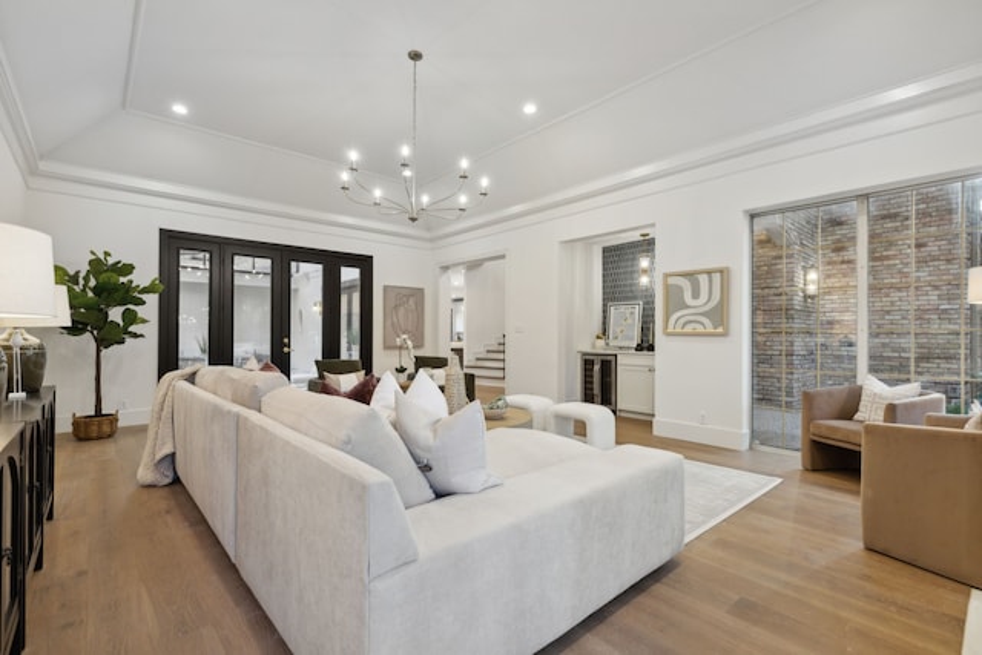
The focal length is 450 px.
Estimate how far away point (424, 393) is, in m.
2.174
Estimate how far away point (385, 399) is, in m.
2.342
